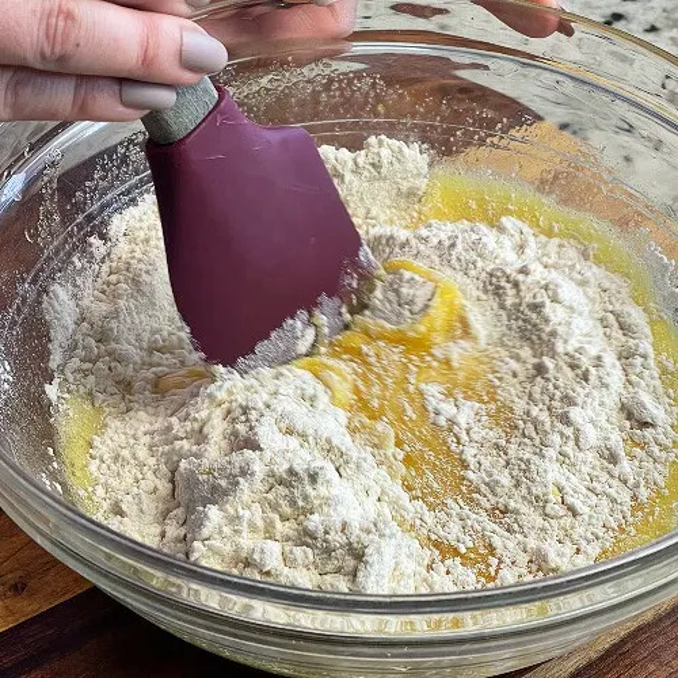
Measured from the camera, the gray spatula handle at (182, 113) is 42 cm away.
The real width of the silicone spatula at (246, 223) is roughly 5 cm.
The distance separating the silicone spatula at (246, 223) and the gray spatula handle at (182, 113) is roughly 4 cm.
